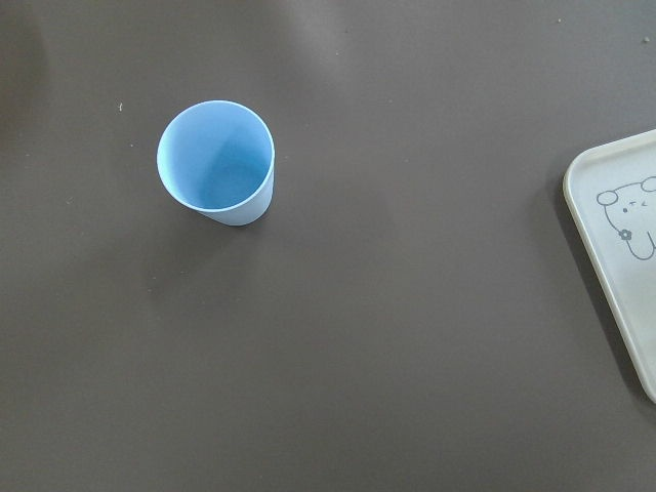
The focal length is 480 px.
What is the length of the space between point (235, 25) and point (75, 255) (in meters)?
0.24

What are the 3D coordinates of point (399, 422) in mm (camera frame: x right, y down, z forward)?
(53, 131, 360)

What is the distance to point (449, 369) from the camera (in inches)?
14.49

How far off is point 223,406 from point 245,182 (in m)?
0.18

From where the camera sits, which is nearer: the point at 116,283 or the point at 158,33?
the point at 116,283

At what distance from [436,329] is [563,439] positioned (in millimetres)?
124

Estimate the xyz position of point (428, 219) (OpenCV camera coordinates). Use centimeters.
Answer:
(8.2, -2.4, 39.1)

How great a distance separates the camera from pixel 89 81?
1.343 ft

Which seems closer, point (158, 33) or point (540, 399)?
point (540, 399)

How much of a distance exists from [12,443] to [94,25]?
35.0cm

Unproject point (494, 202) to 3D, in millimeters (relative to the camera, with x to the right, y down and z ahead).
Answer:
(137, -38, 394)

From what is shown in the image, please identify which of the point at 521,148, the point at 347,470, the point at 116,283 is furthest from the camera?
the point at 521,148

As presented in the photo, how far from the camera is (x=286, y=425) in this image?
0.36m

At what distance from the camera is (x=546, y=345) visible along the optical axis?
14.67 inches

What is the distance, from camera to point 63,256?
0.38 meters

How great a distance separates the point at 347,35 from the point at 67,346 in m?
0.35

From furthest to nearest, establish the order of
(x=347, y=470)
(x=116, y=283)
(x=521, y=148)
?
1. (x=521, y=148)
2. (x=116, y=283)
3. (x=347, y=470)

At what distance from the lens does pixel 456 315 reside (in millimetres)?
376

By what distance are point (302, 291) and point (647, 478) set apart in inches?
11.63

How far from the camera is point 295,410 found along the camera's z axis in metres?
0.36

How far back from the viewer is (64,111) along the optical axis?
1.325 ft

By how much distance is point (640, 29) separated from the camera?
0.43 m
